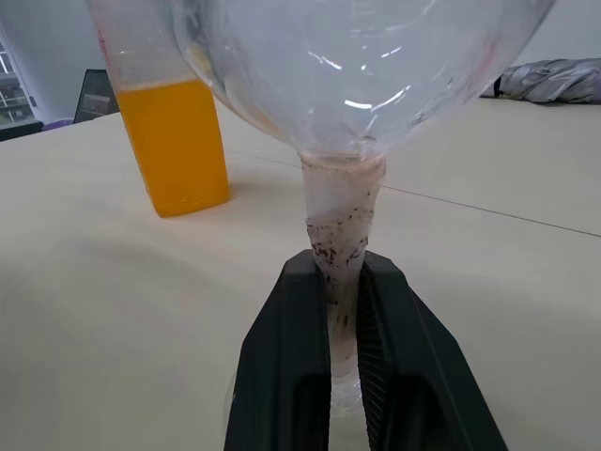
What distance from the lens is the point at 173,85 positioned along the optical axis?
218mm

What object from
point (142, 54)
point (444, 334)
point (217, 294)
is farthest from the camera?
point (142, 54)

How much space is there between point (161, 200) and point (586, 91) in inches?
16.65

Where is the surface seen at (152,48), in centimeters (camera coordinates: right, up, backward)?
(-8.3, 10.3, -20.9)

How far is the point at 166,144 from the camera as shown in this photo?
229 mm

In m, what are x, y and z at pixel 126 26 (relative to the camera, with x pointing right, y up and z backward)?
(-0.095, 0.111, -0.202)

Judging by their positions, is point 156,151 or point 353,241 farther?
point 156,151

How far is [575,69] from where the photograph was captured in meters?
0.376

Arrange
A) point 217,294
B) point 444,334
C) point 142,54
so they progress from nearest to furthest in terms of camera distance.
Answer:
point 444,334, point 217,294, point 142,54

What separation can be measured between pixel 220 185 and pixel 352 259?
7.60 inches

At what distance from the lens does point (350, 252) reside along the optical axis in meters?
0.075

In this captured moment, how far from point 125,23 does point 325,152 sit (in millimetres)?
194

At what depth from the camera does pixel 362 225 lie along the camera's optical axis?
73 millimetres

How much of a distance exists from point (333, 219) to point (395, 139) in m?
0.020

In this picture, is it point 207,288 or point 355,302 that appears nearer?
point 355,302

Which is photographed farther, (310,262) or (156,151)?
(156,151)

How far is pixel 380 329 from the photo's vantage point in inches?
2.56

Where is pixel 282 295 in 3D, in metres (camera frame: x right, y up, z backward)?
(-0.003, -0.013, -0.070)

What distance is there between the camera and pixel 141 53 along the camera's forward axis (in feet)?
0.681

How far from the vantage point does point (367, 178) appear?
6.8 cm

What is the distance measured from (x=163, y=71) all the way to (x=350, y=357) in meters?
0.197

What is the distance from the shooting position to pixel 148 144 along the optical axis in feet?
0.734

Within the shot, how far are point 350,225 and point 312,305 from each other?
0.017m
